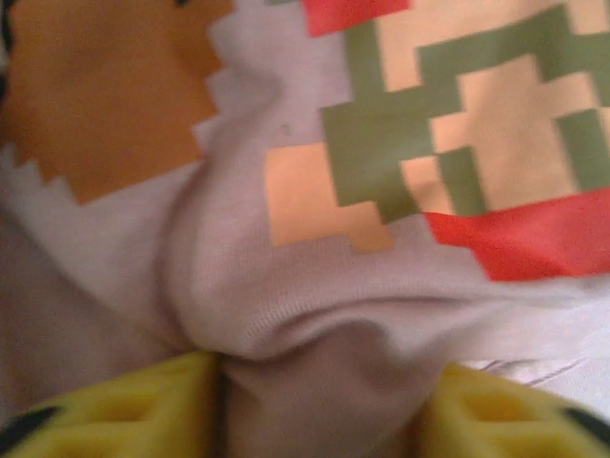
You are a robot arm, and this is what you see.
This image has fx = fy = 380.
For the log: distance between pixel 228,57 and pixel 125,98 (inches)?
1

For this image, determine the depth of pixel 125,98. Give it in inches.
4

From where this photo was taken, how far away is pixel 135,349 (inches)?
4

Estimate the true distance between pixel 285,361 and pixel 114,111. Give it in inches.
3

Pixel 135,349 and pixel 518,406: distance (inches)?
3

